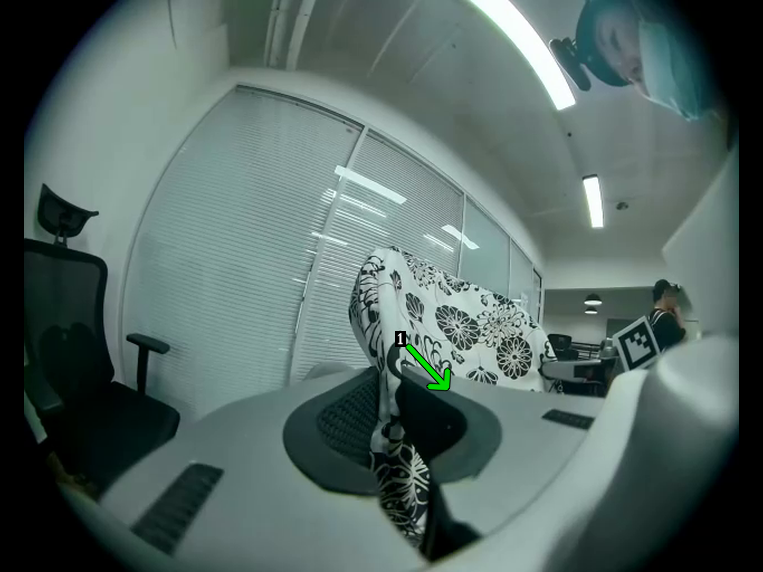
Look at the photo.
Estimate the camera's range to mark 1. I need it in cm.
5.6 centimetres
